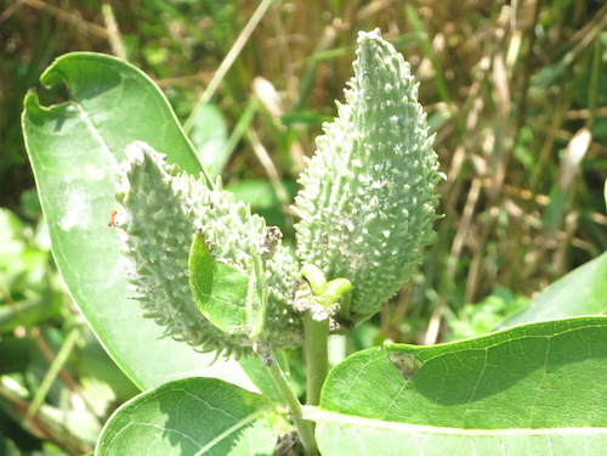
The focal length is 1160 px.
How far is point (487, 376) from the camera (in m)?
0.322
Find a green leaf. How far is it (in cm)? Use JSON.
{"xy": [89, 203], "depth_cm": 39.8}
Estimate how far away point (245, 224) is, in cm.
32.6
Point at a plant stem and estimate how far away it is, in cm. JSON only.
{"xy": [316, 356], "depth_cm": 34.8}
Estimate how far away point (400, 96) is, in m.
0.321
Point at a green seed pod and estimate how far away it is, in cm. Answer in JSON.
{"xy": [370, 181], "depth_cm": 32.3}
